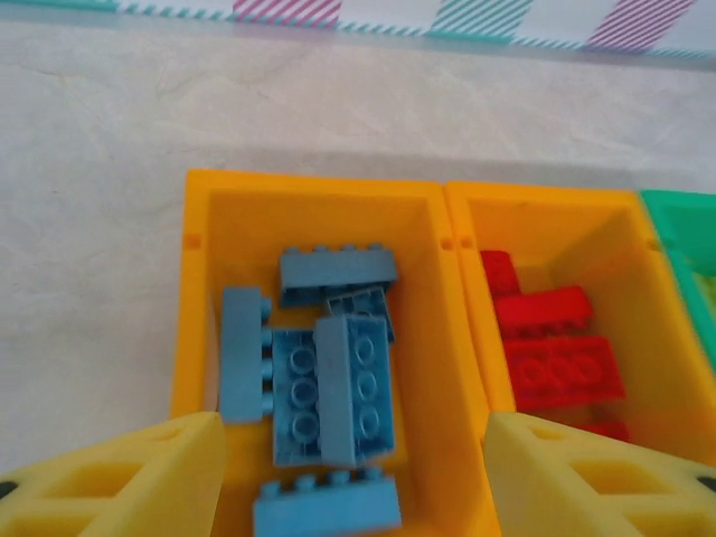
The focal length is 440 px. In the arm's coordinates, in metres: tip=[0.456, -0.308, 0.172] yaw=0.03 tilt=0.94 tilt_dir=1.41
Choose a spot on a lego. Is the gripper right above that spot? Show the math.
Lego: pixel (317, 274)
Going straight down, the gripper lands at: (287, 464)
Gap right in the image ≈ 0.010 m
Gap up in the image ≈ 0.091 m
Image right, in the arm's axes = (cos(yaw), sin(yaw)) = (cos(0.03), sin(0.03)) = (1.000, 0.030)
Image up, in the arm's axes = (-sin(yaw), cos(yaw)) = (-0.030, 1.000)
Move = gap right × image right + gap up × image up = 0.010 × (1.000, 0.030) + 0.091 × (-0.030, 1.000) = (0.007, 0.091) m
Goal = tip + move = (0.456, -0.308) + (0.007, 0.091) = (0.463, -0.217) m
Length of the move = √(0.007² + 0.091²) = 0.091 m
Lined up (within 0.02 m)? 0.091 ≥ 0.02, so no
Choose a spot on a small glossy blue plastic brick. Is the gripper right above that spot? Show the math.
Small glossy blue plastic brick: pixel (244, 369)
Going straight down, the gripper lands at: (287, 464)
Gap right in the image ≈ -0.023 m
Gap up in the image ≈ 0.040 m
Image right, in the arm's axes = (cos(yaw), sin(yaw)) = (cos(0.03), sin(0.03)) = (1.000, 0.030)
Image up, in the arm's axes = (-sin(yaw), cos(yaw)) = (-0.030, 1.000)
Move = gap right × image right + gap up × image up = -0.023 × (1.000, 0.030) + 0.040 × (-0.030, 1.000) = (-0.024, 0.039) m
Goal = tip + move = (0.456, -0.308) + (-0.024, 0.039) = (0.432, -0.269) m
Length of the move = √((-0.024)² + 0.039²) = 0.046 m
Lined up (within 0.02 m)? 0.046 ≥ 0.02, so no
